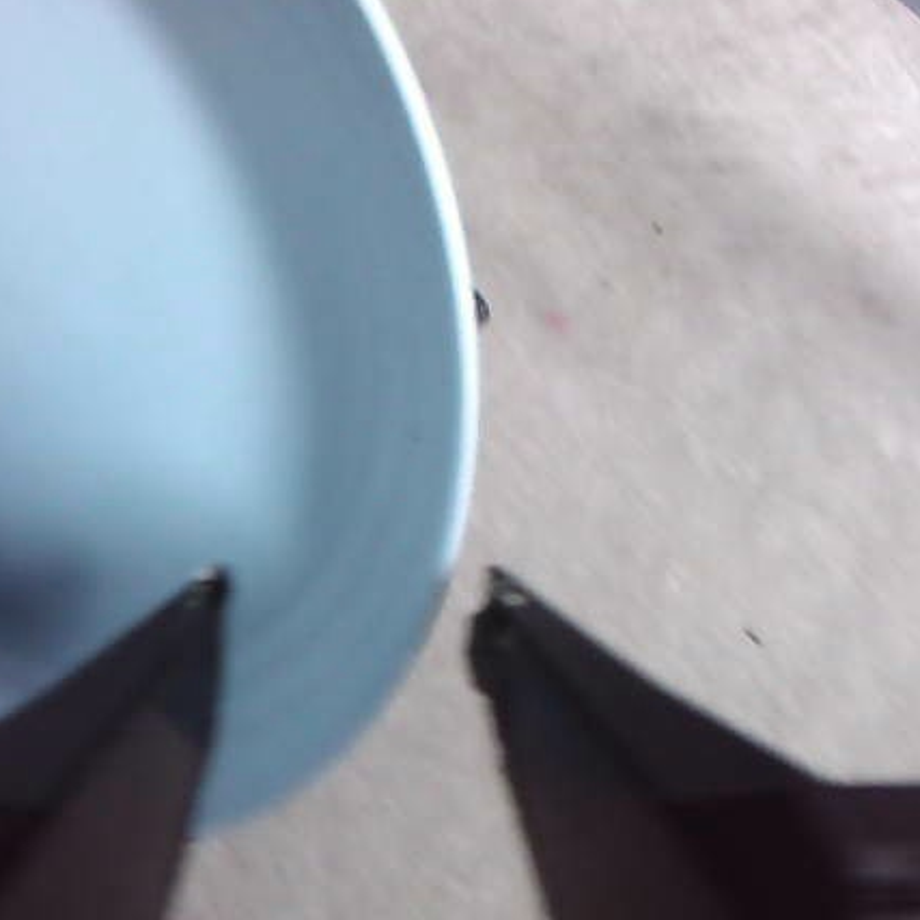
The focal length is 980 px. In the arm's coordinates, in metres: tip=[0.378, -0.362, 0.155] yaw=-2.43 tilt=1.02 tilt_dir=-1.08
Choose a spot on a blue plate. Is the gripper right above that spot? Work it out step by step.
Blue plate: at (39, 274)
Where the gripper would land: (310, 655)
Error right in the picture ~ -0.051 m
Error up in the picture ~ 0.064 m
Picture right, in the arm's axes = (cos(yaw), sin(yaw)) = (cos(-2.43), sin(-2.43)) = (-0.757, -0.653)
Picture up, in the arm's axes = (-sin(yaw), cos(yaw)) = (0.653, -0.757)
Move = error right * picture right + error up * picture up = -0.051 * (-0.757, -0.653) + 0.064 * (0.653, -0.757) = (0.080, -0.015) m
Goal = tip + move = (0.378, -0.362) + (0.080, -0.015) = (0.458, -0.377) m
Length of the move = sqrt(0.080**2 + (-0.015)**2) = 0.081 m
Lined up (within 0.02 m)? 0.081 >= 0.02, so no
